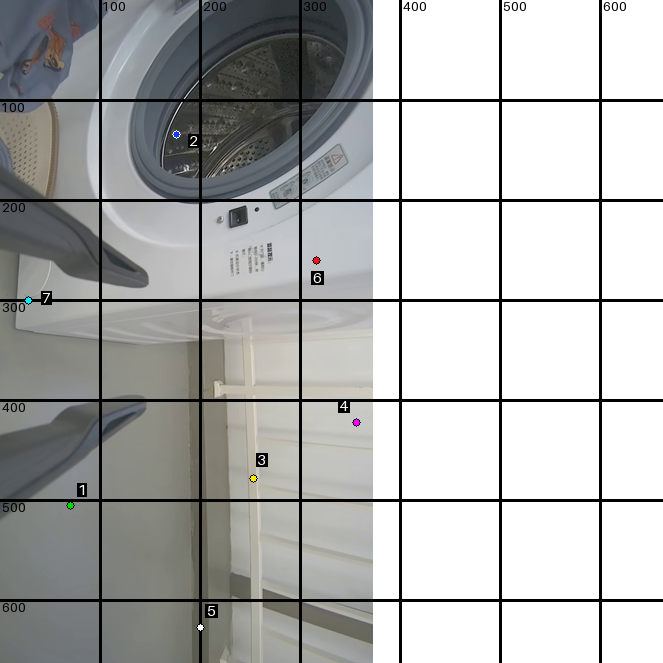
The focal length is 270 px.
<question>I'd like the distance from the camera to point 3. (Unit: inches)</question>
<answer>40.8 in</answer>
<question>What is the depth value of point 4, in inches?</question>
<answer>37.5 in</answer>
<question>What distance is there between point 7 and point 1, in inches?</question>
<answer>17.9 in</answer>
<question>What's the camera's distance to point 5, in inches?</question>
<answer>37.8 in</answer>
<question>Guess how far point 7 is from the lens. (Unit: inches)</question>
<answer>18.9 in</answer>
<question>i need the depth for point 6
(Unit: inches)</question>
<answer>10.1 in</answer>
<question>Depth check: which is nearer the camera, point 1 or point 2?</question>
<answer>Point 2</answer>
